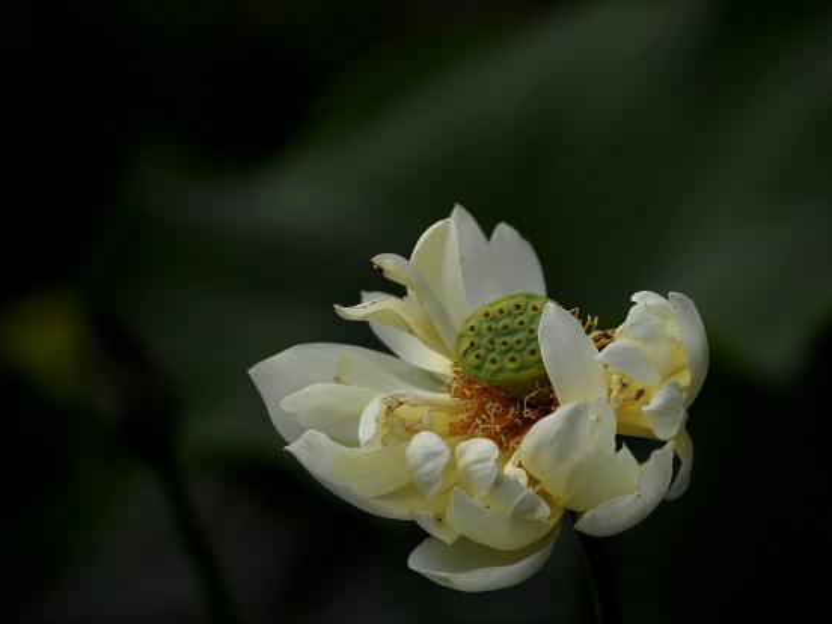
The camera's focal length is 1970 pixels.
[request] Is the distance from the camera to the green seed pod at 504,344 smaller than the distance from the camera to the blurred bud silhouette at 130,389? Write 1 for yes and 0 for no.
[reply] 1
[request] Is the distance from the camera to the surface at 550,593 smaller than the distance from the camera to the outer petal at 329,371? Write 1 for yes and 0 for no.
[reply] 0
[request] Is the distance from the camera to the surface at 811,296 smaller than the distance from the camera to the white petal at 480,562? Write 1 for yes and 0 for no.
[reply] 0
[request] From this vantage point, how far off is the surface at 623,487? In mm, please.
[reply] Looks like 773 millimeters.
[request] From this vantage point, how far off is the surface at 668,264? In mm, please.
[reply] The surface at 668,264 sits about 1465 millimeters away.
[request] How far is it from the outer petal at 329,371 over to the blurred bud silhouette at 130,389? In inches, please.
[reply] Around 11.1 inches.
